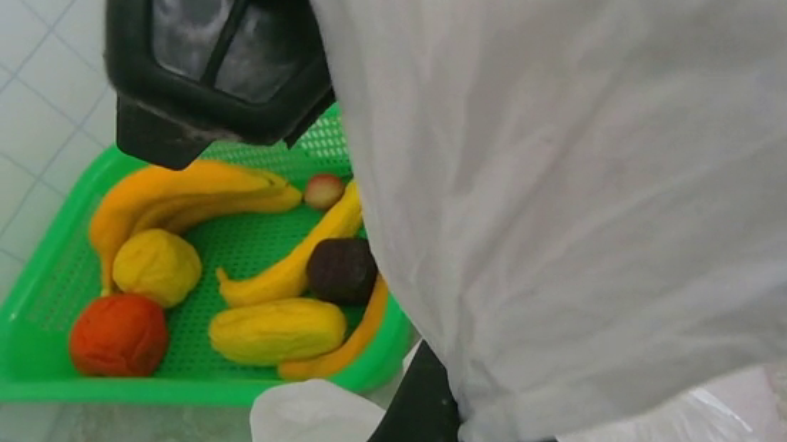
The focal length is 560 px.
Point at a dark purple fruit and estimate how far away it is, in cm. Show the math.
Pixel: (340, 265)
Edges: (342, 238), (342, 304)
Size in the image = 304 − 238 = 66 px
Real size ≈ 5.2 cm
Depth = focal length × real size / size in the image = 560 × 5.2 / 66 = 44.1 cm
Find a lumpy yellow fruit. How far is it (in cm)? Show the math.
Pixel: (157, 265)
Edges: (119, 248), (195, 286)
Size in the image = √((195 − 119)² + (286 − 248)²) = 85 px
Real size ≈ 7.5 cm
Depth = focal length × real size / size in the image = 560 × 7.5 / 85 = 49.4 cm
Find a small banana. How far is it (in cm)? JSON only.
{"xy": [280, 283], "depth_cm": 47.0}
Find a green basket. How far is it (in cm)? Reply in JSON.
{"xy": [59, 283], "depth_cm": 50.2}
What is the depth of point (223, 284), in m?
0.50
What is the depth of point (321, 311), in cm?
43.6
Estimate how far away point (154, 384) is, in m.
0.38
